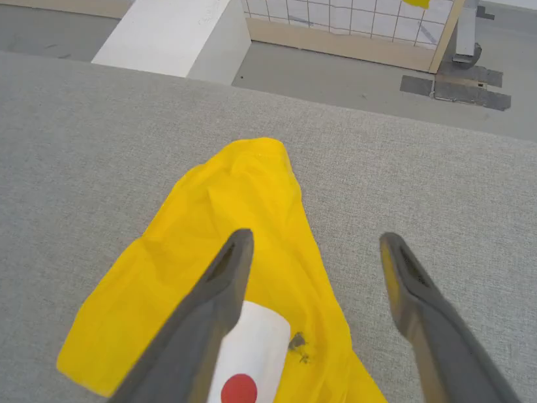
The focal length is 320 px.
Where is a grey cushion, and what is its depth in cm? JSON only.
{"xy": [17, 172], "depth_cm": 28.1}
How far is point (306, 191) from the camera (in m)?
0.266
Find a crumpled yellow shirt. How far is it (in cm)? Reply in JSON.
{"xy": [213, 205], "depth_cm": 22.2}
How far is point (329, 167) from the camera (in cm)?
27.7
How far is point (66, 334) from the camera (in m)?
0.225
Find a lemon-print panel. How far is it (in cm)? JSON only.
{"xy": [344, 1], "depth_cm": 66.4}
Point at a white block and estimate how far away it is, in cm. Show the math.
Pixel: (174, 28)
Edges: (122, 18), (250, 38)
Size in the image = √((250 - 122)² + (38 - 18)²) = 130 px
True size ≈ 28.5 cm
Distance from the camera = focal length · true size / size in the image = 320 · 28.5 / 130 = 70.2 cm
